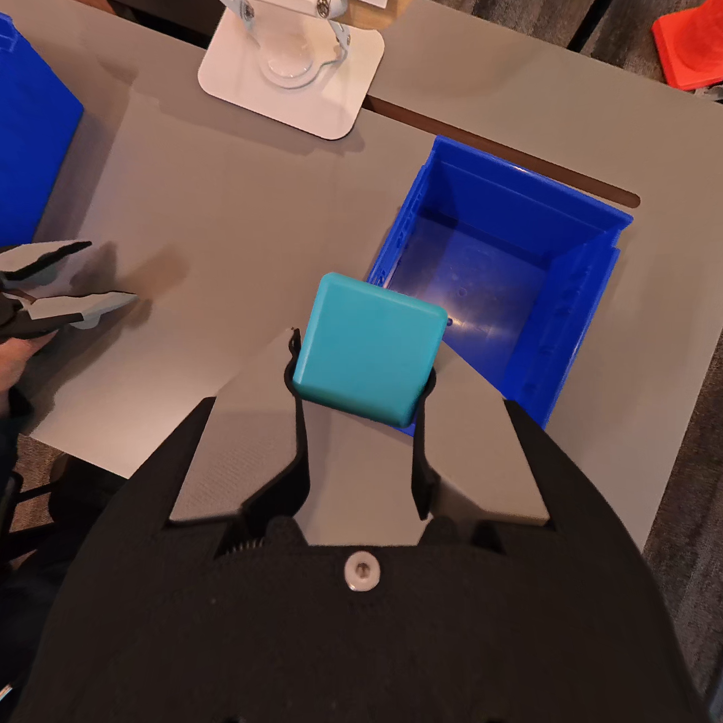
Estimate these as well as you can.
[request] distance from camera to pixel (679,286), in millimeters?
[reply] 397 mm
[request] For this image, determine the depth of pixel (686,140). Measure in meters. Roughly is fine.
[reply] 0.41 m
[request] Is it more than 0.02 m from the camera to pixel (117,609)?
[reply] Yes
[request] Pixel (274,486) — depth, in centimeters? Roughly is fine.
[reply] 7 cm
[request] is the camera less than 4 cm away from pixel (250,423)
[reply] No
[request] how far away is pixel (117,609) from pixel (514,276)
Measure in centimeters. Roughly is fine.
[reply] 45 cm
